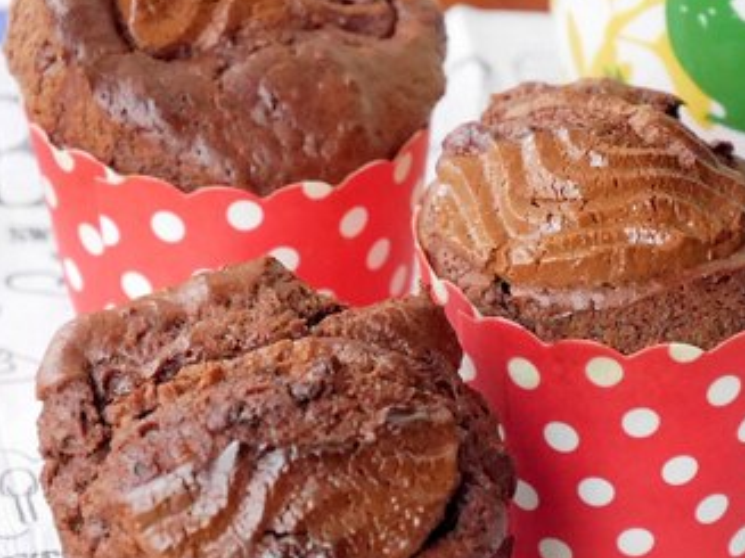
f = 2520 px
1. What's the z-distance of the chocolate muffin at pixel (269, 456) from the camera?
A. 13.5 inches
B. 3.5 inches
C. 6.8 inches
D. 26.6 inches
A
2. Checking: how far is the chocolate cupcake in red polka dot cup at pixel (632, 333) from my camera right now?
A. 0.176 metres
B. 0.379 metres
B
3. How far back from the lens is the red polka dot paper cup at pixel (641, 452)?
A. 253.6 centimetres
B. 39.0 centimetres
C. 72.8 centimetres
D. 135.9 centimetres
B
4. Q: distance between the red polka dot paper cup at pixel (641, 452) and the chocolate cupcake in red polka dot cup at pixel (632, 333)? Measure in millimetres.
21 millimetres.
